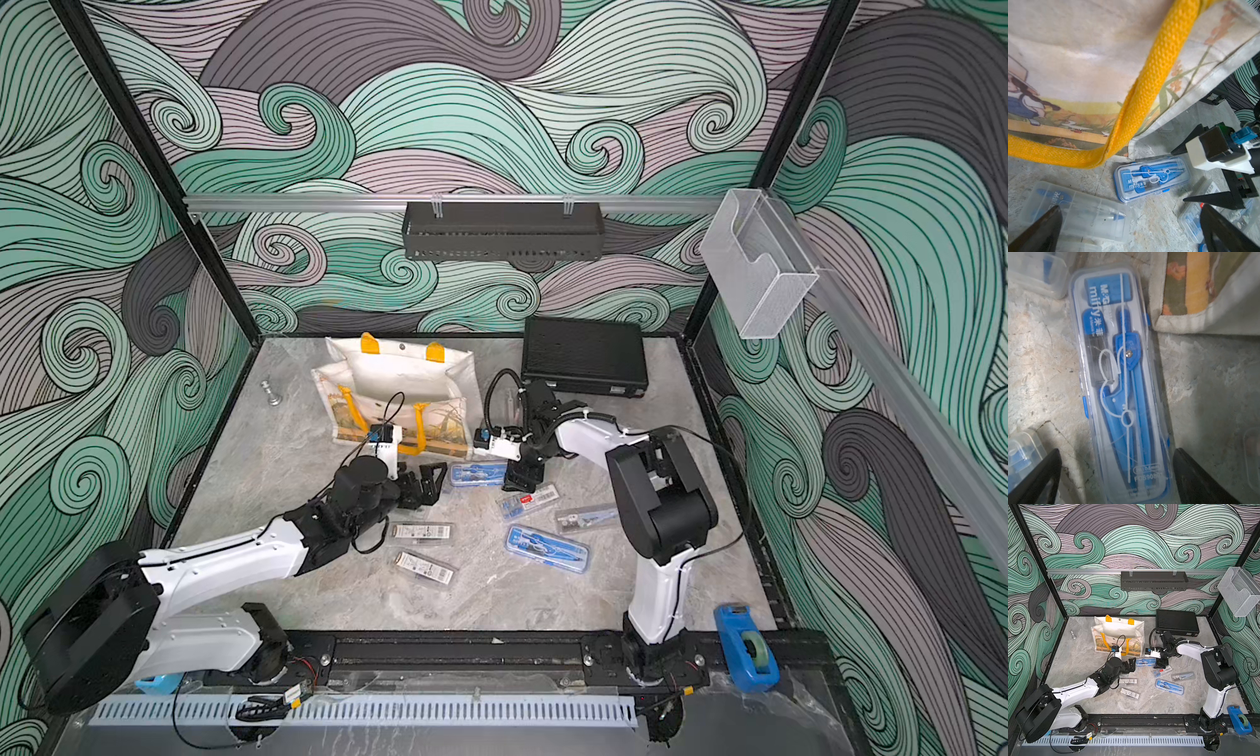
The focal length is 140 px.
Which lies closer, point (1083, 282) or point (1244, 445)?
point (1083, 282)

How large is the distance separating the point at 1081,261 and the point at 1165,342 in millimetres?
90

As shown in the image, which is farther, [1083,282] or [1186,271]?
[1186,271]

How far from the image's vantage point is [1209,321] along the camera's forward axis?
10.0cm

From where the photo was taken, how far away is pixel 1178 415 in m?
0.122

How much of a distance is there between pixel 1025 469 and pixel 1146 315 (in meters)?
0.136

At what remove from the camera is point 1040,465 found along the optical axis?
72 millimetres

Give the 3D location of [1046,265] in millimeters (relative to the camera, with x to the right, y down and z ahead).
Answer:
(-67, -81, 99)

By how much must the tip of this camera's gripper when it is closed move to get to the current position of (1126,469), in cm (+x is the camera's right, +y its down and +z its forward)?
(0.7, 1.0, 0.5)

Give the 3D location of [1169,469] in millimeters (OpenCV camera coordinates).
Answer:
(25, 62, 108)

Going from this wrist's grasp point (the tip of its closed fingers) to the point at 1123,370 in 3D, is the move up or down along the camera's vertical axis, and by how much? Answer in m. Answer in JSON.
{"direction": "up", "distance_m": 0.055}

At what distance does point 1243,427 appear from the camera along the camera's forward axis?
13.1cm

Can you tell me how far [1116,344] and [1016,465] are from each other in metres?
0.105

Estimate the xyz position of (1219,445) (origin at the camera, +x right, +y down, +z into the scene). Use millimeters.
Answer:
(68, 52, 128)

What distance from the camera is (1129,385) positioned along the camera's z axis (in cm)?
10.0

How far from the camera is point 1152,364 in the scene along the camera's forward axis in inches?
4.14

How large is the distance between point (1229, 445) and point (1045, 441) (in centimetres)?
14.9

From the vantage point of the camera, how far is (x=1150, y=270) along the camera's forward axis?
114 mm

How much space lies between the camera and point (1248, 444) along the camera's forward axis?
0.433 feet

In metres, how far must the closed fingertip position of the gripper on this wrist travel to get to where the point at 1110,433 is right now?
0.015

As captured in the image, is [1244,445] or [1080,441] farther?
[1244,445]

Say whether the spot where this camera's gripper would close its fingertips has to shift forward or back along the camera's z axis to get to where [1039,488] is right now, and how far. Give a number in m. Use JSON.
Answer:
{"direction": "back", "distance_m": 0.029}

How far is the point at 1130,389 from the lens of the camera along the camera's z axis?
100 millimetres

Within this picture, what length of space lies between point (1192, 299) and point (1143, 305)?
1.59 inches

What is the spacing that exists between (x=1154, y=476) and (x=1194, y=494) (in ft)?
0.110
